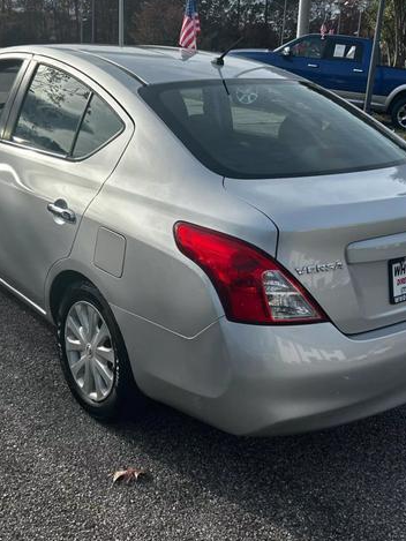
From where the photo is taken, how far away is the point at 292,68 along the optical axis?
53.5 ft

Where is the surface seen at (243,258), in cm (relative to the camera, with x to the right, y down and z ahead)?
(14, -4, 240)

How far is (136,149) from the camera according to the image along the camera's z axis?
2974 mm

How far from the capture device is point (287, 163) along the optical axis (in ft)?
9.73

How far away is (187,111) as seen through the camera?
3.13 metres

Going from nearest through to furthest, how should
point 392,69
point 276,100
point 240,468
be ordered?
point 240,468, point 276,100, point 392,69

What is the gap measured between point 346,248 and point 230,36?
8184 cm

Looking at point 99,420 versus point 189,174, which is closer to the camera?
point 189,174

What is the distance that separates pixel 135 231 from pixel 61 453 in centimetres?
107

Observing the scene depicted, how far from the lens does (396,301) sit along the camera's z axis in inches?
104

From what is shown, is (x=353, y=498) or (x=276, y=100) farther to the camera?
(x=276, y=100)

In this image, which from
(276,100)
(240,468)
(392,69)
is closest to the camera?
(240,468)

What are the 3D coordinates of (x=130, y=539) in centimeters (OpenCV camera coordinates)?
(-27, 100, 255)

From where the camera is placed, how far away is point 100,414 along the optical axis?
10.5ft

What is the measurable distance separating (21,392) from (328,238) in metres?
1.92

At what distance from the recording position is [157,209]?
8.95 ft

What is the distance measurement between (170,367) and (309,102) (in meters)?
1.76

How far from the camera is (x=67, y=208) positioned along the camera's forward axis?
3.19 m

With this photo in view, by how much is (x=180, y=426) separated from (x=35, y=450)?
0.69m

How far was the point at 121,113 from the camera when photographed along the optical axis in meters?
3.11

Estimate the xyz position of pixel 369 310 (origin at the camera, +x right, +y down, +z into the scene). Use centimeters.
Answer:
(61, 15, 256)

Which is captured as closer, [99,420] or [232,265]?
[232,265]

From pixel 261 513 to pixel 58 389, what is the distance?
1366 mm
